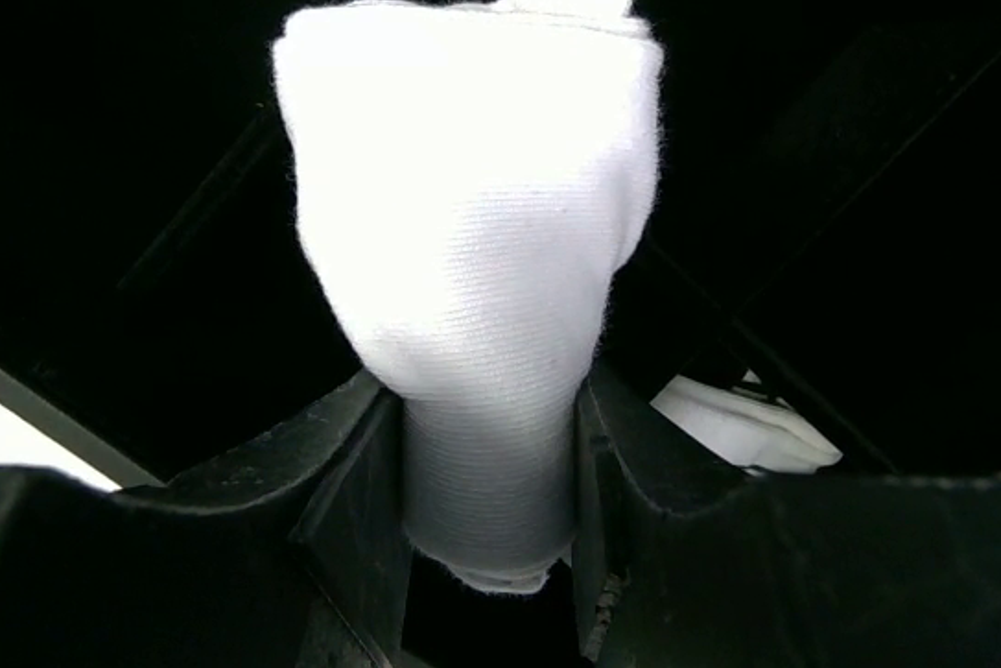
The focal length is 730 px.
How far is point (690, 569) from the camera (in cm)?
4.7
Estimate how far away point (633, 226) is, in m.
0.11
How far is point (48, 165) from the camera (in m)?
0.16
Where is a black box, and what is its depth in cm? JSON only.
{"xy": [194, 0], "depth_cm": 16.0}
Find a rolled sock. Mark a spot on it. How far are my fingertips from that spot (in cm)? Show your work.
Where the fingertips would meet: pixel (496, 344), depth ≈ 14.9 cm
Rolled sock: pixel (472, 231), depth ≈ 9.7 cm
Ahead = object depth - fingertip depth = 9.7 - 14.9 = -5.2 cm
Right of the fingertips ≈ -0.1 cm
Down from the fingertips ≈ -2.2 cm
Total distance = √(ahead² + right² + down²) = √((-5.2)² + (-0.1)² + (-2.2)²) = 5.6 cm
